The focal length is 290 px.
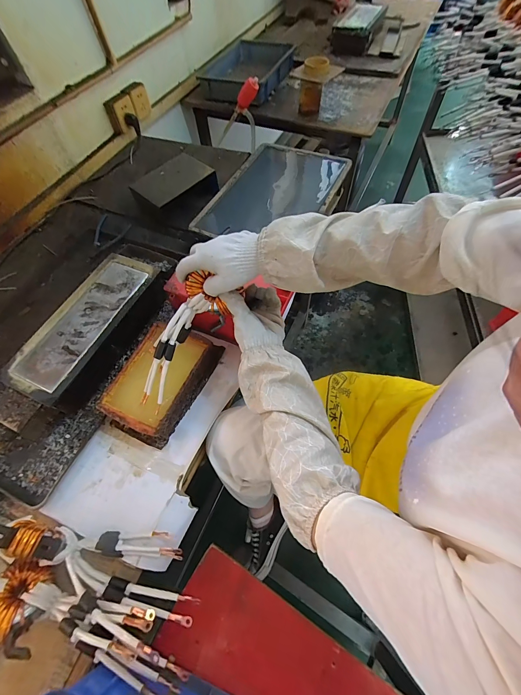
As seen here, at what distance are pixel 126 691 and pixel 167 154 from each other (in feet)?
4.171

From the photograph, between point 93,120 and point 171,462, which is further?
point 93,120

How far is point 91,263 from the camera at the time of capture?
776 millimetres

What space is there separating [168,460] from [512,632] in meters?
0.486

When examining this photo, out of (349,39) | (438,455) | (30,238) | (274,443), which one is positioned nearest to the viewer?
(438,455)

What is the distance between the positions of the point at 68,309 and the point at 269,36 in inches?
68.69

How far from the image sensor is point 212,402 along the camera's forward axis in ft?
1.874

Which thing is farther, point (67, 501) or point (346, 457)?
point (67, 501)

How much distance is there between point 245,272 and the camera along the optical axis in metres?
0.405

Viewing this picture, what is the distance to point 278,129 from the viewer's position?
3.879 ft

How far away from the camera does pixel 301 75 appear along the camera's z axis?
1.039 m

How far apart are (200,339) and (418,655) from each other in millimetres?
491

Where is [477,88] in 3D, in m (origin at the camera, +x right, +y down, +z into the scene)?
(0.600, -0.715, 0.808)

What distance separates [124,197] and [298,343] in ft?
3.163

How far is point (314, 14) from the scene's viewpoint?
4.716ft

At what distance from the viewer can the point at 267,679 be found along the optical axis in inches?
17.08

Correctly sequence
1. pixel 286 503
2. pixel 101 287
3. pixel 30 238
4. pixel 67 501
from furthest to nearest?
pixel 30 238 → pixel 101 287 → pixel 67 501 → pixel 286 503

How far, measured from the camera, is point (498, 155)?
0.647 meters

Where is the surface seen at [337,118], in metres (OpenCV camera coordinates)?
(0.290, -0.859, 1.100)

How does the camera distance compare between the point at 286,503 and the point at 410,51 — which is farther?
the point at 410,51

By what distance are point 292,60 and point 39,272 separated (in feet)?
4.432

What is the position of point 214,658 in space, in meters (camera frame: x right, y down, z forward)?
(-0.070, 0.475, 0.447)

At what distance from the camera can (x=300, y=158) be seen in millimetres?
892
